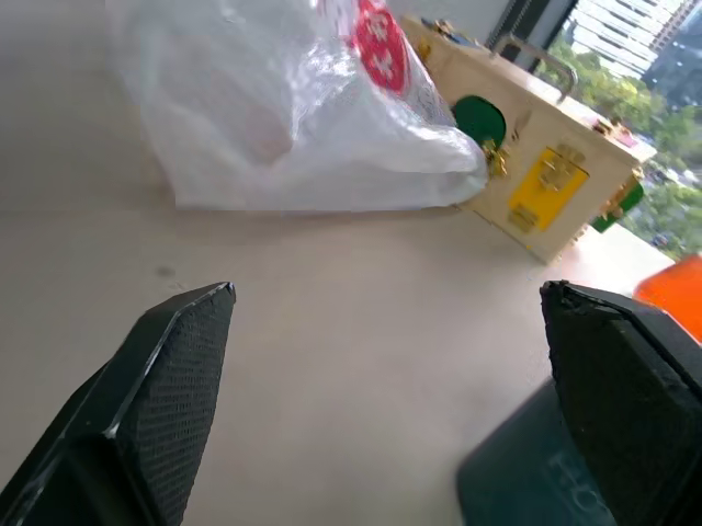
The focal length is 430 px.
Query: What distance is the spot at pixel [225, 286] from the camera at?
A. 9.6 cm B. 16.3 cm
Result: A. 9.6 cm
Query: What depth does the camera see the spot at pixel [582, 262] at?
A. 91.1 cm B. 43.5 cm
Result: B. 43.5 cm
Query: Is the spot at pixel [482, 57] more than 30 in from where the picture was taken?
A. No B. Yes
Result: A. No
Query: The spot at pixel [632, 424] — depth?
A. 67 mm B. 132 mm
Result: A. 67 mm
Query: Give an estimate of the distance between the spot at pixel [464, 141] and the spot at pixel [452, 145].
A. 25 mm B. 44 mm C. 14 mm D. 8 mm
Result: A. 25 mm
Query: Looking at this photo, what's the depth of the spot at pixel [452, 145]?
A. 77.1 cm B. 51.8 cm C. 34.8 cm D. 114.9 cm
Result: C. 34.8 cm
